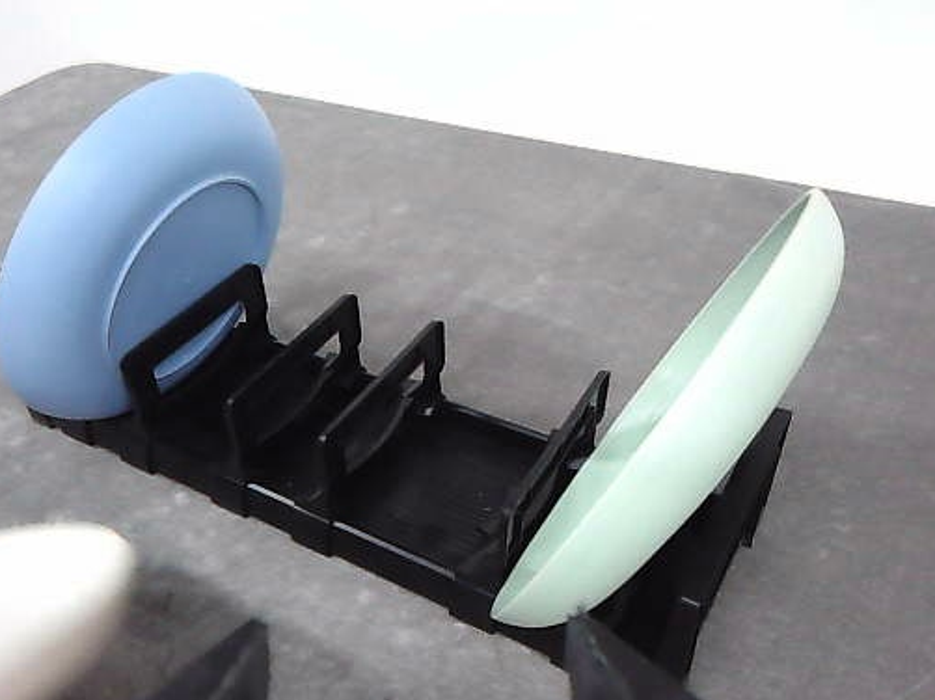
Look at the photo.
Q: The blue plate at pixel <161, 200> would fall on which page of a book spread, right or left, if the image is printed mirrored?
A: right
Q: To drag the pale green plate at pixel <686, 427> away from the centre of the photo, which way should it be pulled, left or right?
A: right
